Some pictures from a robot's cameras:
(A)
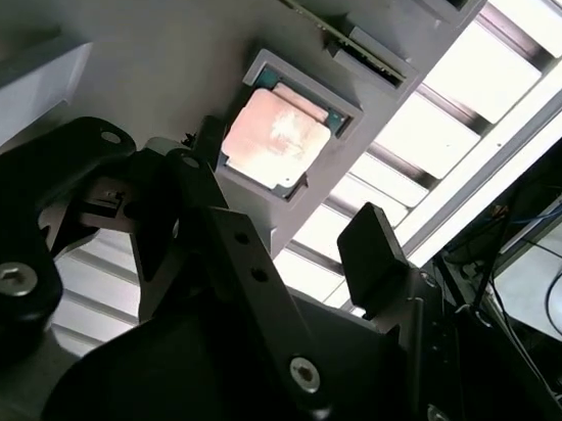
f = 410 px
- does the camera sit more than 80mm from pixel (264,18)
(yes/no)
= Yes.
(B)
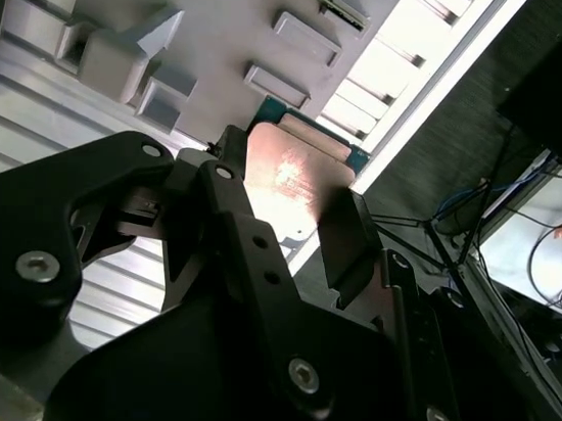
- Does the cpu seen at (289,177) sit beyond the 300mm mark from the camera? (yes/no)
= No.
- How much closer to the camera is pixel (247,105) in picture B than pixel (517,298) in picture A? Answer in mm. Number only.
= 943
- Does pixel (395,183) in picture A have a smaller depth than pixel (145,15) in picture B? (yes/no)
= Yes.
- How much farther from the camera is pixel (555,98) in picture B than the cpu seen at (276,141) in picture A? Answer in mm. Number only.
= 902
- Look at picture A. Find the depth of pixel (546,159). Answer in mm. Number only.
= 1142
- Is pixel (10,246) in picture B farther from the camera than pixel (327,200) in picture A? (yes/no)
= No.
